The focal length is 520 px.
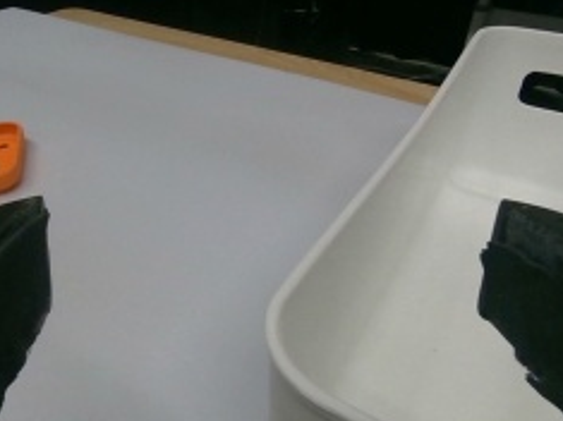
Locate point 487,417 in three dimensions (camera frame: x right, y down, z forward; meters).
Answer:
(0.077, 0.078, 0.210)

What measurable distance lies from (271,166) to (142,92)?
0.513 feet

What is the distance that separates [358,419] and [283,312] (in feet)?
0.100

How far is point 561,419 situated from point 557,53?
7.57 inches

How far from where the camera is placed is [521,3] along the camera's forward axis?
174.5 centimetres

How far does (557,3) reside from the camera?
172.0cm

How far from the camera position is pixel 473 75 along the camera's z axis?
29.0 centimetres

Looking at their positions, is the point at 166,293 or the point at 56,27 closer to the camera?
the point at 166,293

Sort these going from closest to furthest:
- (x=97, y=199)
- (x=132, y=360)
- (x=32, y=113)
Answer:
1. (x=132, y=360)
2. (x=97, y=199)
3. (x=32, y=113)

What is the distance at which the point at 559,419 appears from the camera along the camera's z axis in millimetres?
211

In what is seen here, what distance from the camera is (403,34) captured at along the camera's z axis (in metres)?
2.201

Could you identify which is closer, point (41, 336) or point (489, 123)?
point (41, 336)

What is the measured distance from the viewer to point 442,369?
22.5 cm

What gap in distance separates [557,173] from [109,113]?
30.7 cm

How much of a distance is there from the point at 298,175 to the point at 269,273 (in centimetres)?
9.5

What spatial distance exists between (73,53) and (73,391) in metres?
0.396

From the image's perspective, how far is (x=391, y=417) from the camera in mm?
206

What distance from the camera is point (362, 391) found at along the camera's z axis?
0.214 m

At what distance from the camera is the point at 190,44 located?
1.951ft

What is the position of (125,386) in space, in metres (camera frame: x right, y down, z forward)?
(-0.063, 0.071, 0.204)

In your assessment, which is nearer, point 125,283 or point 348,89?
point 125,283

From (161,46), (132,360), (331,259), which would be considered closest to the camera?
(331,259)

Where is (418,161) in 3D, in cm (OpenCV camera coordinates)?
(5.6, -2.1, 22.5)
